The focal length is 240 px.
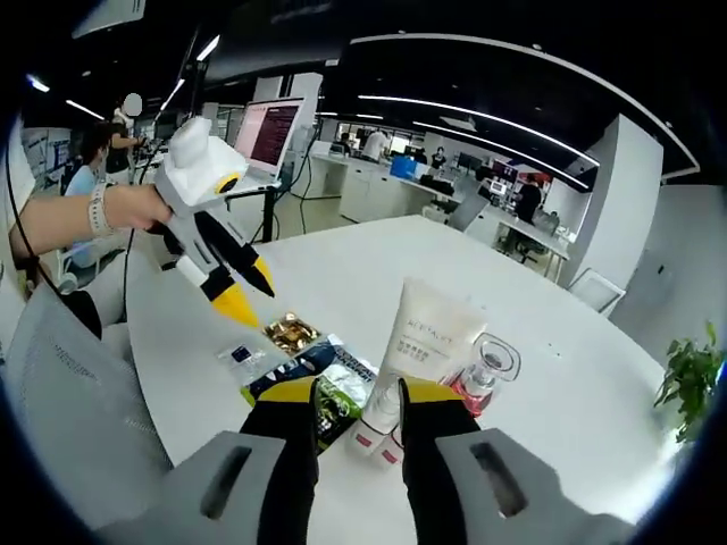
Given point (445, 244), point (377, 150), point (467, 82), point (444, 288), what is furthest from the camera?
point (377, 150)

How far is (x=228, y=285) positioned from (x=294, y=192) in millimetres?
3670

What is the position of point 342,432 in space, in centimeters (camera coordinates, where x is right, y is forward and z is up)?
(-1.9, 21.6, -17.1)

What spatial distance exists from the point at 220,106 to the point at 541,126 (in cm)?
628.4

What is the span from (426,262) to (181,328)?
0.600m

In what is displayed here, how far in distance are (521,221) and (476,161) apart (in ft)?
8.439

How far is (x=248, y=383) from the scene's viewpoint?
242 mm

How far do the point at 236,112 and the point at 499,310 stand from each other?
5.435 metres

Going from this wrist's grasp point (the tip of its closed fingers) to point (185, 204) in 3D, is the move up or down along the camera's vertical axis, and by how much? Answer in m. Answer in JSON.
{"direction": "up", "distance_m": 0.113}

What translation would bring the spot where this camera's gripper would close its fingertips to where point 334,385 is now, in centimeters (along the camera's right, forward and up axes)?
(-4.3, 13.9, -8.1)

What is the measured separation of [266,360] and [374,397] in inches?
6.94

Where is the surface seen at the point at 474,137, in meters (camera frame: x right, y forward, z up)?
(2.731, 4.645, 3.242)

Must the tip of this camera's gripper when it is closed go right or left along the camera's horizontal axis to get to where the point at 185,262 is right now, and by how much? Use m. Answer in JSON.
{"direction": "left", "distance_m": 0.169}

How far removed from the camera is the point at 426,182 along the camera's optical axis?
98.11 inches

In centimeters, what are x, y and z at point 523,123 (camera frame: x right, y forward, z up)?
(313.2, 315.6, 288.5)

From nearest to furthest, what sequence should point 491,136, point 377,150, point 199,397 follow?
point 199,397
point 377,150
point 491,136

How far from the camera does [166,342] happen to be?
245 mm

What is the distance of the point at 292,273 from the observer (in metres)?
0.471

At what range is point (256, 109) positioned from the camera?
585 mm

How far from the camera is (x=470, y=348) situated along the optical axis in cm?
13.8

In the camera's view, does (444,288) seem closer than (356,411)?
No

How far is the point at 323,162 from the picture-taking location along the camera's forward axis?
334.7cm

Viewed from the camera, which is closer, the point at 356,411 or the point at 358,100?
the point at 356,411

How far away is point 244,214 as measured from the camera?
1.713 meters

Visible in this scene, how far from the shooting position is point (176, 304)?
309 millimetres

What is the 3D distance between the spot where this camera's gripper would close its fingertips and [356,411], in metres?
0.154
